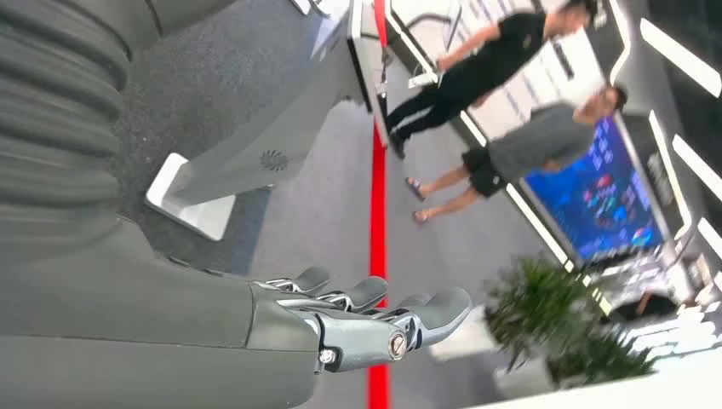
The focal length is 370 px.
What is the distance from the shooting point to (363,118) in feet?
10.74

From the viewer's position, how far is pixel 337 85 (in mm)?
1015

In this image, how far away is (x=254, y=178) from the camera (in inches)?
50.88
